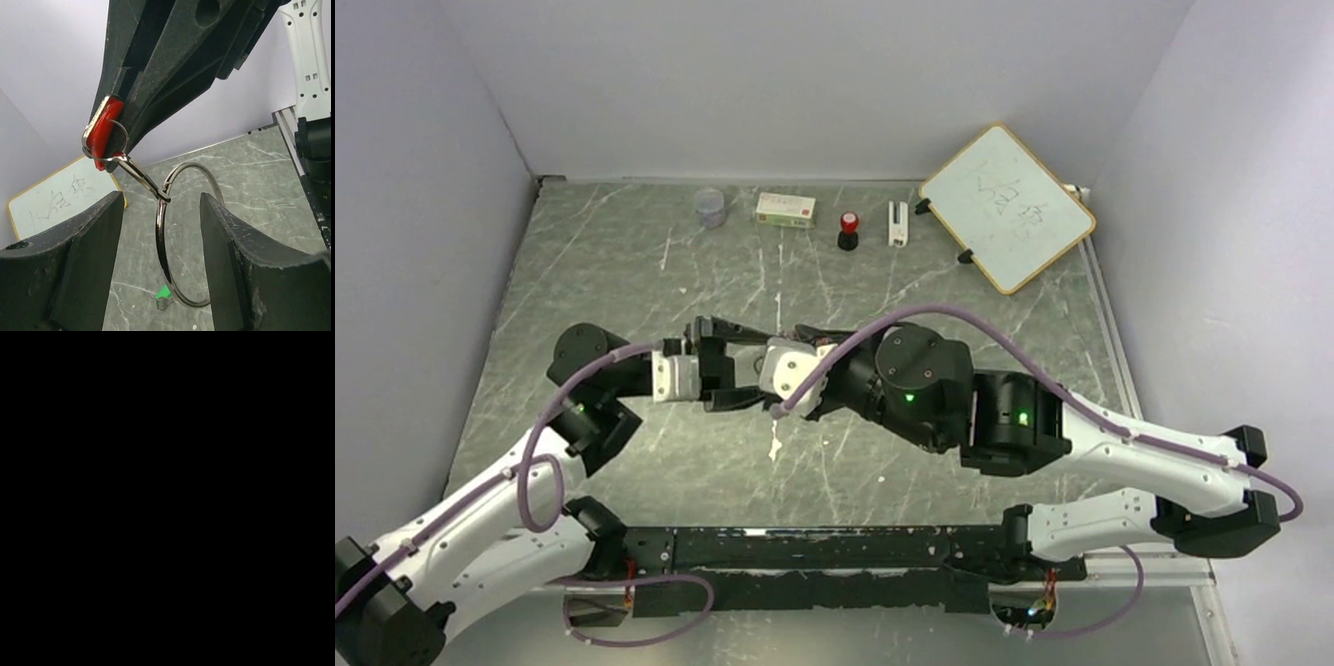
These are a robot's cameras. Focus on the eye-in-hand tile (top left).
the green key located at (x=163, y=293) distance along gripper axis	0.06 m
the red key located at (x=102, y=137) sideways distance from gripper	left by 0.03 m
